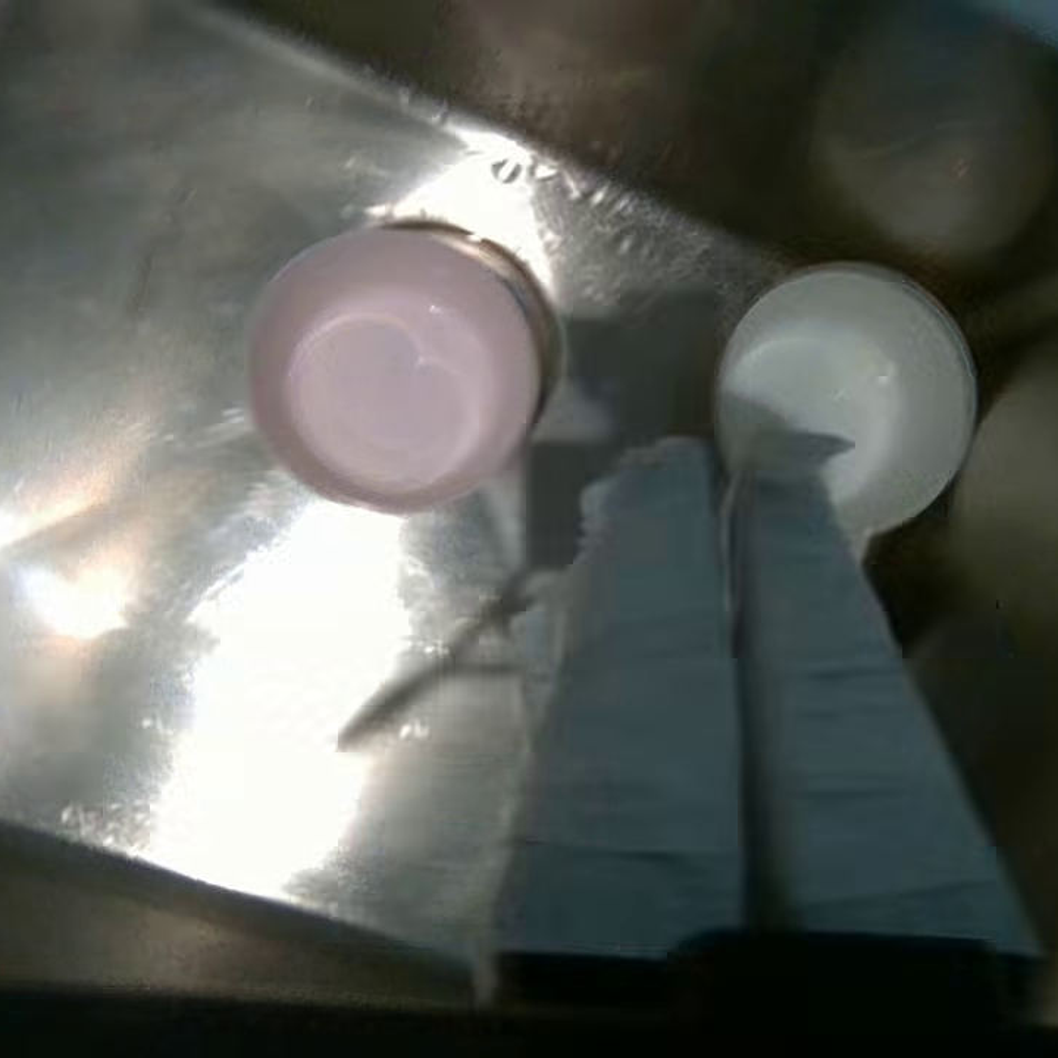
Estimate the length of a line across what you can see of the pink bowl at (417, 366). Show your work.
True size ≈ 13.5 cm
Endpoints: (247, 366), (557, 366)
Apparent size = 557 − 247 = 310 px
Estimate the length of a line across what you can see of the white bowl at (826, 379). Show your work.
True size ≈ 11.9 cm
Endpoints: (741, 319), (957, 472)
Apparent size = √((957 − 741)² + (472 − 319)²) = 265 px
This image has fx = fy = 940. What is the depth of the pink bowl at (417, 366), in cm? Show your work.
Distance = focal length × true size ÷ apparent size = 940 × 13.5 ÷ 310 = 40.9 cm
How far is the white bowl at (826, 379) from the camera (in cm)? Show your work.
Distance = focal length × true size ÷ apparent size = 940 × 11.9 ÷ 265 = 42.2 cm
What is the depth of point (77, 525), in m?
0.394
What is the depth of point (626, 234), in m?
0.439
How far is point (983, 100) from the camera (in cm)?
28.4
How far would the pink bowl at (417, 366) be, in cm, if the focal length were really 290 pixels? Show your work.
Distance = focal length × true size ÷ apparent size = 290 × 13.5 ÷ 310 = 12.6 cm
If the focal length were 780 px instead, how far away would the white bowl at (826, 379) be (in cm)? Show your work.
Distance = focal length × true size ÷ apparent size = 780 × 11.9 ÷ 265 = 35.0 cm
